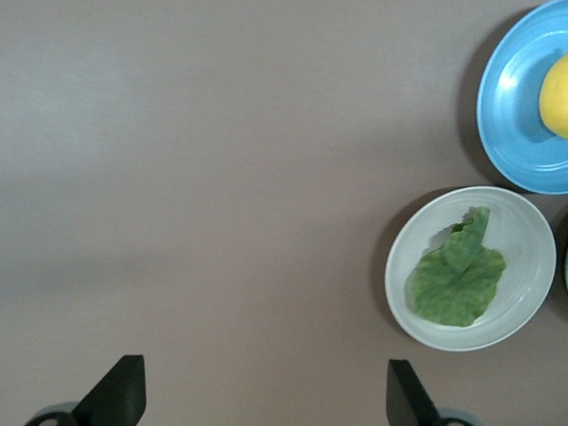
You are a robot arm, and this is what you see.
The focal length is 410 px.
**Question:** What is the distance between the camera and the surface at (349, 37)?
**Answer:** Around 41.8 centimetres.

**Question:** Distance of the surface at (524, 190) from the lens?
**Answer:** Around 46.5 centimetres.

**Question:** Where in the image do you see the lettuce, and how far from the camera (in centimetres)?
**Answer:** (458, 282), 46.9 centimetres

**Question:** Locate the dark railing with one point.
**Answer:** Not in frame.

